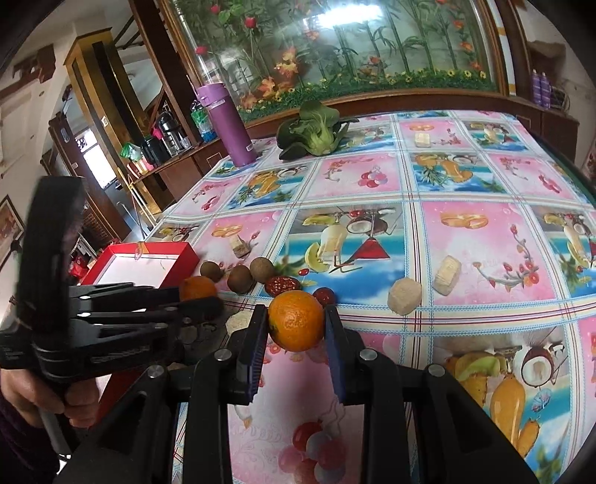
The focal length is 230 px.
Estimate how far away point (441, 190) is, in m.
0.223
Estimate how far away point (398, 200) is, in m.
0.233
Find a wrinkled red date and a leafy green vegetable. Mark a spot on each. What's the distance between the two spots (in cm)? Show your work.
Wrinkled red date: pixel (278, 285), depth ≈ 18.6 cm
Leafy green vegetable: pixel (317, 133), depth ≈ 36.3 cm
Difference in the image plane ≈ 24.0 cm
Depth difference = 36.3 − 18.6 = 17.7 cm
Distance = √(difference in the image plane² + depth difference²) = √(24.0² + 17.7²) = 29.8 cm
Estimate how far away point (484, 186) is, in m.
0.203
